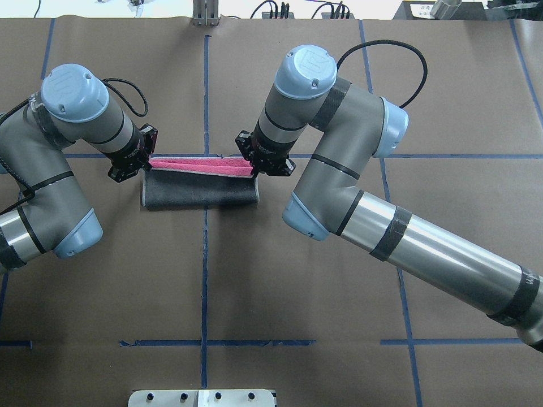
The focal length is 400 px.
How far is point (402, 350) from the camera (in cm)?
75.6
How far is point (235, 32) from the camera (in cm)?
102.5
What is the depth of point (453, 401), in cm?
72.7
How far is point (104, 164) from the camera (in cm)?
89.0
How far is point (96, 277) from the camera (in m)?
0.796
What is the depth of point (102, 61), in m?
0.984
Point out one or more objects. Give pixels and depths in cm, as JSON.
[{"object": "small metal cup", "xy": [442, 9], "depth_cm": 108.1}, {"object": "aluminium frame post", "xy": [205, 12], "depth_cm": 98.9}]
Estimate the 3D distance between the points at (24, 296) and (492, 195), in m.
1.006
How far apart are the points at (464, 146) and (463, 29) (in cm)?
35.3
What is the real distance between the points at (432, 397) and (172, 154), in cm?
70.5
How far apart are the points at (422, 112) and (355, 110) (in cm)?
50.9
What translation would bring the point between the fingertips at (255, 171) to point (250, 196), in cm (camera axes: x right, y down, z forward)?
-0.9, 5.4, 0.6
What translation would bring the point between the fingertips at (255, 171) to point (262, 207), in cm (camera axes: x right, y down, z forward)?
1.6, 7.7, 1.5
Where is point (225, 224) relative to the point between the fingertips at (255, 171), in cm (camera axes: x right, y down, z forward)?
-6.2, 11.3, 0.1
